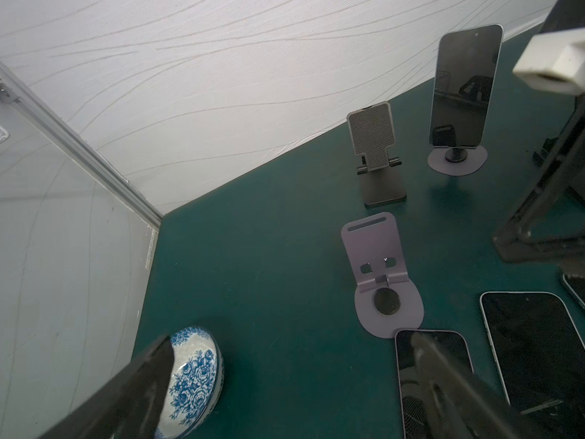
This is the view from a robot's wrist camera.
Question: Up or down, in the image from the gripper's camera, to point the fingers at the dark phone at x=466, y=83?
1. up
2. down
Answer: 1

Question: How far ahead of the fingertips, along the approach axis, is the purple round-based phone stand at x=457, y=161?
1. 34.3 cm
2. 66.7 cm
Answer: 1

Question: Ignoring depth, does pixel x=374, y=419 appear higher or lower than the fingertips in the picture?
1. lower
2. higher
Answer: 1

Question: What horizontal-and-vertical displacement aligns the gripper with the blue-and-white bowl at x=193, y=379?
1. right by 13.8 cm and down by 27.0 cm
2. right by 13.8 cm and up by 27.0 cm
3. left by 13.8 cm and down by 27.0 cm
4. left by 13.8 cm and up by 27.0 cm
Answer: 3

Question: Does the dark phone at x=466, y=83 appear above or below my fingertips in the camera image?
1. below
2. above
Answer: 2

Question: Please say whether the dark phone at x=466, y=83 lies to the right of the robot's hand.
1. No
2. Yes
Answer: 2

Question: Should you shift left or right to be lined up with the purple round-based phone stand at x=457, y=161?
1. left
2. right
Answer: 2

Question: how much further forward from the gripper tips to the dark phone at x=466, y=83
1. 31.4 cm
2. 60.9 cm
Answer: 1

